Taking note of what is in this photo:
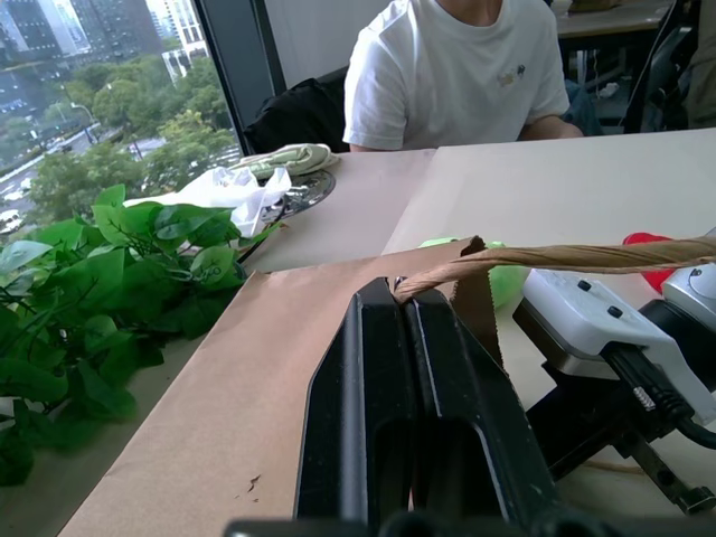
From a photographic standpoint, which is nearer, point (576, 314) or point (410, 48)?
point (576, 314)

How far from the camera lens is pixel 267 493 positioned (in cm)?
13.2

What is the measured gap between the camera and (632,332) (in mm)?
149

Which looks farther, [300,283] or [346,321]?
[300,283]

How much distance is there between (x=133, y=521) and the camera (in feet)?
0.466

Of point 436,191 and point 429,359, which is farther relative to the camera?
point 436,191

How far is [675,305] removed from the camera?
0.188 metres

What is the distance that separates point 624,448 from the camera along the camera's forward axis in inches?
6.69

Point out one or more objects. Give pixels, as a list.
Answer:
- cord handle (581, 257)

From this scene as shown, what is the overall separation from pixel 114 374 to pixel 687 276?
0.386m

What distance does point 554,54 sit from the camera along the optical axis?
2.857ft

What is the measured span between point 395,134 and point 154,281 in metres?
0.589

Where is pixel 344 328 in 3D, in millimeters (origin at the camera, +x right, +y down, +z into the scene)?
(-2, 9, 74)

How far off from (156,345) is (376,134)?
0.591 metres

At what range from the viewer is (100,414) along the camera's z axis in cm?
32.9

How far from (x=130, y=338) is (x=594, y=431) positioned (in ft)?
1.143

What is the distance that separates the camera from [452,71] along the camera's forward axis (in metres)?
0.825

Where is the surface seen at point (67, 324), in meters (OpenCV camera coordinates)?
(-0.231, 0.042, 0.348)
